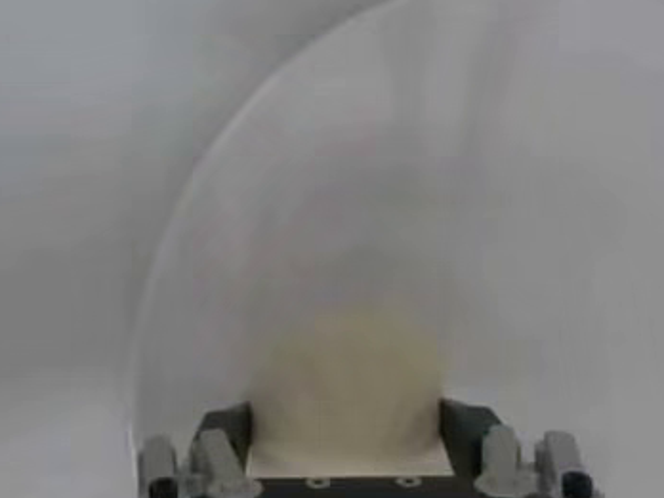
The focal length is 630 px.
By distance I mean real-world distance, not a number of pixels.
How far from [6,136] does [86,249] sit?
48 millimetres

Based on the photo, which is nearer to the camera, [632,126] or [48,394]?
[48,394]

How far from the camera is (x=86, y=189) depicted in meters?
0.23

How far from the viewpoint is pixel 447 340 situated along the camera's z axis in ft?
0.81

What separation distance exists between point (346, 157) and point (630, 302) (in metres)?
0.13

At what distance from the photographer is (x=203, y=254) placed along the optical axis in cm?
21.2

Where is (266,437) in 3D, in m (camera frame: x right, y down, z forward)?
(-0.024, 0.068, 0.225)

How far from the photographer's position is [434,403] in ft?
0.75

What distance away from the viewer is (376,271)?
23.9 centimetres

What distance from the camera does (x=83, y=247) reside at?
0.739 ft

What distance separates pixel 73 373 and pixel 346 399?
10.0 centimetres

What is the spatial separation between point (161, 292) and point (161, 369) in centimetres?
2.6

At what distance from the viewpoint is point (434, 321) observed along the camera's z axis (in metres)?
0.24

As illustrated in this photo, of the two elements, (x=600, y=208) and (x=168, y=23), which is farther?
(x=600, y=208)

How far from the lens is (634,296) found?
26.1 centimetres

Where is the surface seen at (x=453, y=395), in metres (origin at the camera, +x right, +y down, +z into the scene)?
(0.048, 0.058, 0.247)

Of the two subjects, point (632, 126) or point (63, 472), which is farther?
point (632, 126)

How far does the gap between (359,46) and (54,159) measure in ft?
0.38

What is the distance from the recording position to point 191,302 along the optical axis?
21.4 centimetres

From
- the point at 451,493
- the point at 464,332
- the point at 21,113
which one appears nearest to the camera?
the point at 451,493

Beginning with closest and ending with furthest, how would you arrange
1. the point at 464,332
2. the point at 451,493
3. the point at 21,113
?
the point at 451,493, the point at 21,113, the point at 464,332

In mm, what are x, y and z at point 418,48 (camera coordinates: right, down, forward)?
(30, -70, 224)

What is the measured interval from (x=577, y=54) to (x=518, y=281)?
0.09 m
